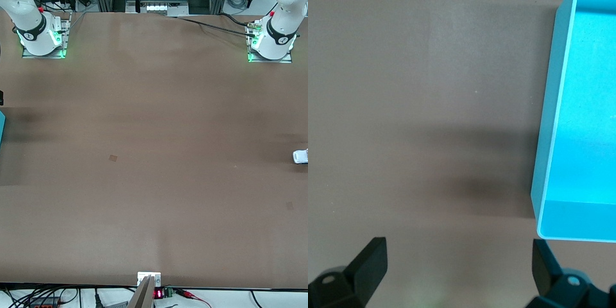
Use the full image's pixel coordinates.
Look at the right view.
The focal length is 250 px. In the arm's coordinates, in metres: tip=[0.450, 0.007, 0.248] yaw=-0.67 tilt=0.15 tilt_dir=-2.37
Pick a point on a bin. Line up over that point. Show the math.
Bin: at (610, 127)
Where the gripper would land: (472, 151)
Offset right in the image ≈ 0.221 m
Offset up in the image ≈ 0.036 m
Image right, in the arm's axes = (cos(yaw), sin(yaw)) = (cos(-0.67), sin(-0.67)) = (0.784, -0.621)
Image up, in the arm's axes = (-sin(yaw), cos(yaw)) = (0.621, 0.784)
Move = offset right × image right + offset up × image up = 0.221 × (0.784, -0.621) + 0.036 × (0.621, 0.784) = (0.196, -0.109) m
New position = tip + move = (0.450, 0.007) + (0.196, -0.109) = (0.646, -0.102) m
Distance to move = √(0.196² + (-0.109)²) = 0.224 m
Lined up already (within 0.02 m)? 0.224 ≥ 0.02, so no
